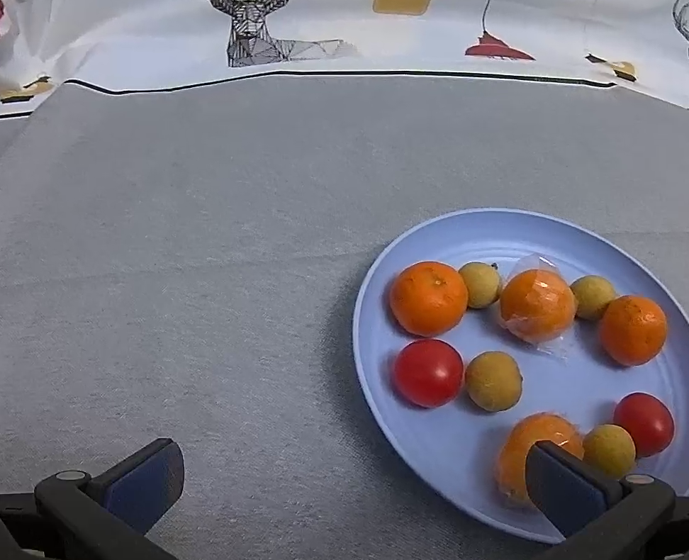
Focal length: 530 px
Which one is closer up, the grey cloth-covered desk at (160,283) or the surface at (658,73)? the grey cloth-covered desk at (160,283)
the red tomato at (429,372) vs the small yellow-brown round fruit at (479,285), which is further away the small yellow-brown round fruit
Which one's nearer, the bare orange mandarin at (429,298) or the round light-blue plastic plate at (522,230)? the bare orange mandarin
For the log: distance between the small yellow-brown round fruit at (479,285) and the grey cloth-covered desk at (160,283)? about 172 millimetres
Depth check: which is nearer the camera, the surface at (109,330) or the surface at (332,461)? the surface at (332,461)
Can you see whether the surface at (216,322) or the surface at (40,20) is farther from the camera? the surface at (40,20)
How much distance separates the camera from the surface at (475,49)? about 506 millimetres
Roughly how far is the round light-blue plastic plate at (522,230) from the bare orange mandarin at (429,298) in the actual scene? about 94 millimetres
